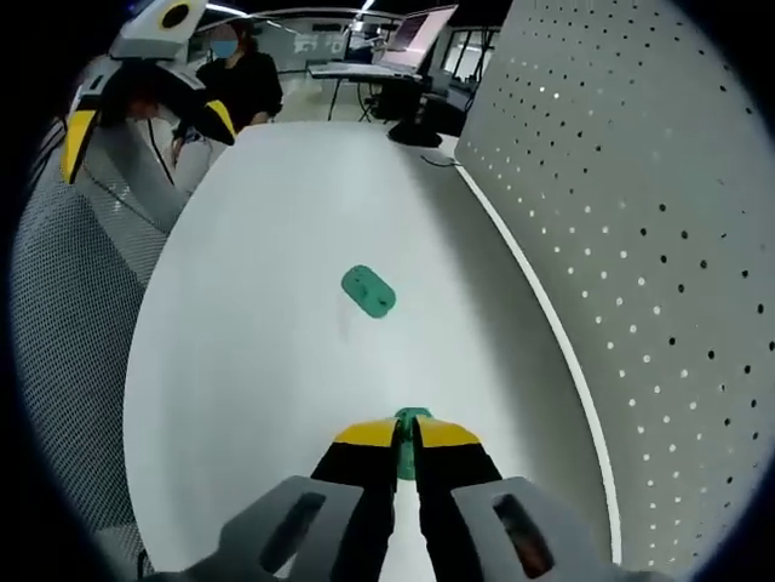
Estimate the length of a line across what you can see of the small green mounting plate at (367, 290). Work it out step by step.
Physical span ≈ 2.4 cm
Edges: (357, 302), (380, 279)
Span in pixels = √((380 - 357)² + (302 - 279)²) = 33 px
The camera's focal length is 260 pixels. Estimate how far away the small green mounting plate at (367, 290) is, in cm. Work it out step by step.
Depth = focal length × physical span / span in pixels = 260 × 2.4 / 33 = 18.9 cm
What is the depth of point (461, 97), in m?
2.012
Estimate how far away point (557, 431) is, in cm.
15.5
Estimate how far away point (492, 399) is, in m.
0.162
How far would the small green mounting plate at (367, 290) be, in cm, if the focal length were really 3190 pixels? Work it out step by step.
Depth = focal length × physical span / span in pixels = 3190 × 2.4 / 33 = 232.0 cm
